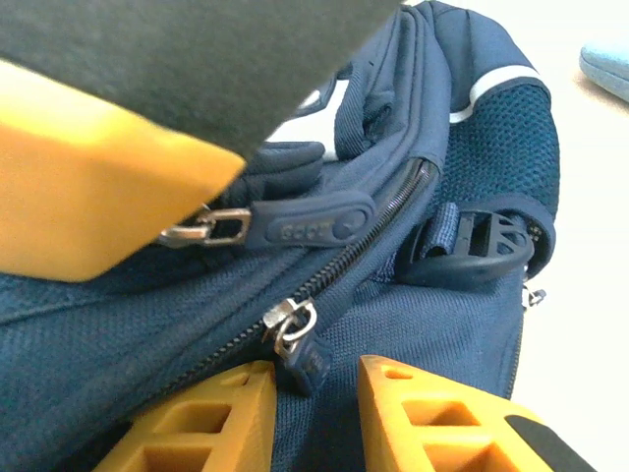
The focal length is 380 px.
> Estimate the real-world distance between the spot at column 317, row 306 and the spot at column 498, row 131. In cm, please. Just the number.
10.1
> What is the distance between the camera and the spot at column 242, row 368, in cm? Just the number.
8.4
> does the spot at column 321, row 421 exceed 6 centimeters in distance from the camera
yes
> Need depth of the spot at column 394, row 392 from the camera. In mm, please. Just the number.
71
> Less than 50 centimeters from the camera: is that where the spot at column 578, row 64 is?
yes
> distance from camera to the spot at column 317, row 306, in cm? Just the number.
9.0
